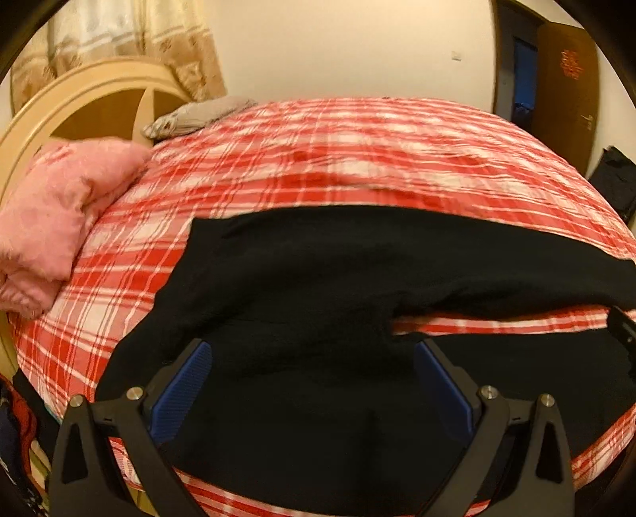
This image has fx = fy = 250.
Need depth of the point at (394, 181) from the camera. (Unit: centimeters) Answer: I'd estimate 34.4 centimetres.
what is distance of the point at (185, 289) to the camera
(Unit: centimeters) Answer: 21.3 centimetres, roughly.
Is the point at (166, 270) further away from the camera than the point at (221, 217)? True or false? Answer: false
